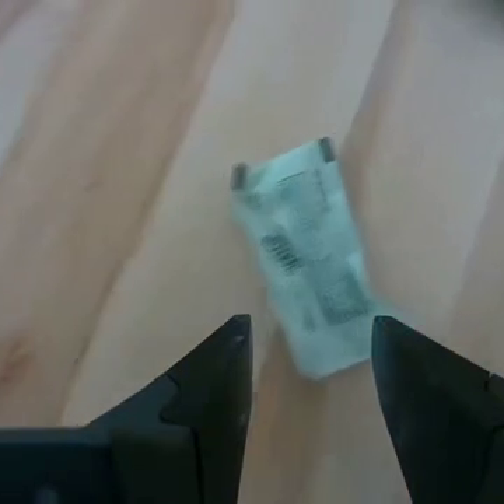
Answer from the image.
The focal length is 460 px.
What's the range from the camera to the green-and-white packet at (291, 207), in centimeters? Answer in a sentence. The green-and-white packet at (291, 207) sits about 12.6cm away.
Gripper needs to face the green-and-white packet at (291, 207). What's the shift across and up/down, in centimeters? Answer in a sentence. Shift it 0.5cm left and 2.5cm up.
